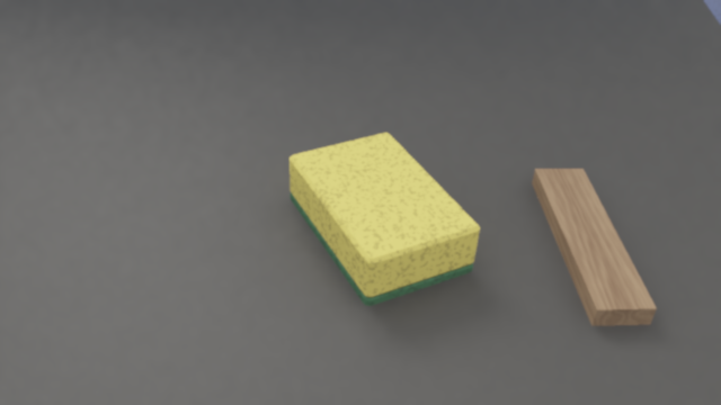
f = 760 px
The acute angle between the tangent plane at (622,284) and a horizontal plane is 0°.
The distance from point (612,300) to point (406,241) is 4.6 inches.
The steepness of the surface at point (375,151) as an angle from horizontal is 0°.
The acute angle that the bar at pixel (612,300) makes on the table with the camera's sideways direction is 86°.
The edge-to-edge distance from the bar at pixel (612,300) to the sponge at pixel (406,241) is 2.3 inches.
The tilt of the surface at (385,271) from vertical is 0°.
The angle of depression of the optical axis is 37°.
